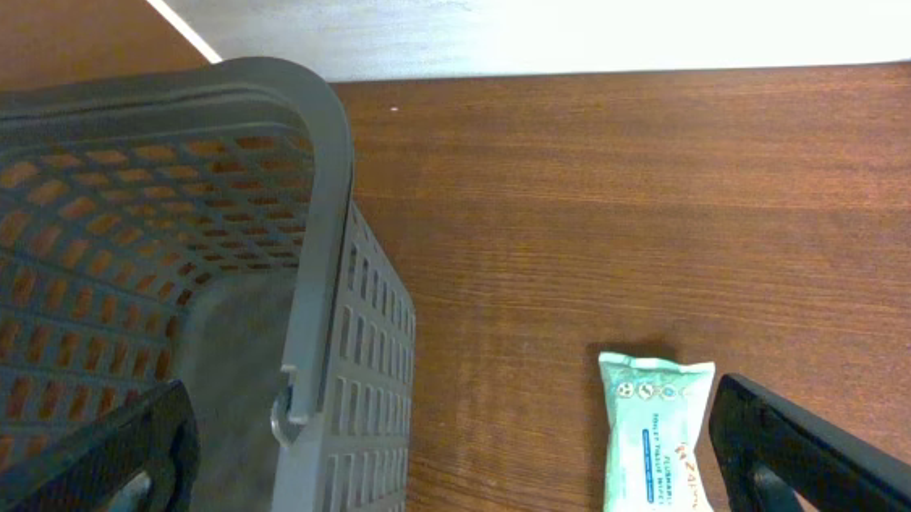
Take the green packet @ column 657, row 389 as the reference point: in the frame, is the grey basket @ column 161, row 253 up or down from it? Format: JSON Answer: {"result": "up"}
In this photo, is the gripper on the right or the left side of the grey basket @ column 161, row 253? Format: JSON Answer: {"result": "right"}
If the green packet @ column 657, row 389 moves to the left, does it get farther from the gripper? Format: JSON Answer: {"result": false}
